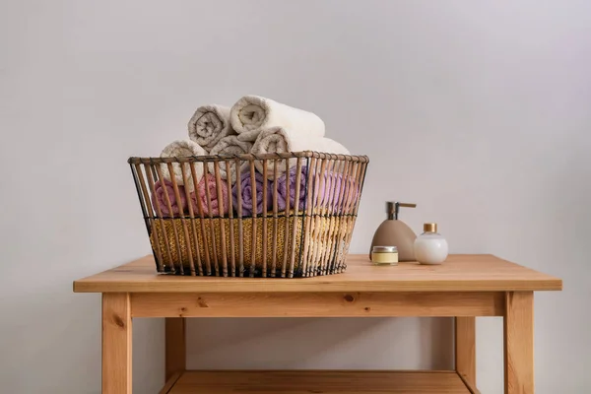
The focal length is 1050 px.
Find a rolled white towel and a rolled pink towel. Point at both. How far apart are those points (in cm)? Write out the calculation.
Rolled white towel: at (291, 145), depth ≈ 204.8 cm
Rolled pink towel: at (214, 199), depth ≈ 208.8 cm
Gap in the image plane ≈ 18.6 cm
Depth gap = 208.8 - 204.8 = 4.0 cm
Distance = sqrt(gap in the image plane^2 + depth gap^2) = sqrt(18.6^2 + 4.0^2) = 19.0 cm
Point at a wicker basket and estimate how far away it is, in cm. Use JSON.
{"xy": [250, 213], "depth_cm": 207.9}
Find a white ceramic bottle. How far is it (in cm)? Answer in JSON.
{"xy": [430, 245], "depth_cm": 237.5}
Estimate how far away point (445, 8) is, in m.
2.724
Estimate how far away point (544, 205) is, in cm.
269.6
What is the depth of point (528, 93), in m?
2.708
